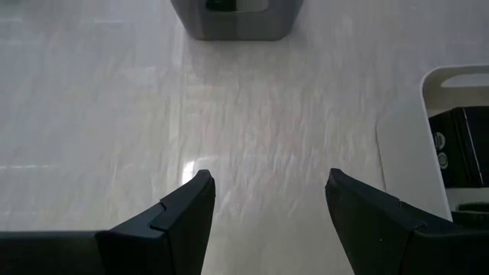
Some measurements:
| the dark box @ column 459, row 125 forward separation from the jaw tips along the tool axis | 7.1 cm. |
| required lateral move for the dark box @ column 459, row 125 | Right. |
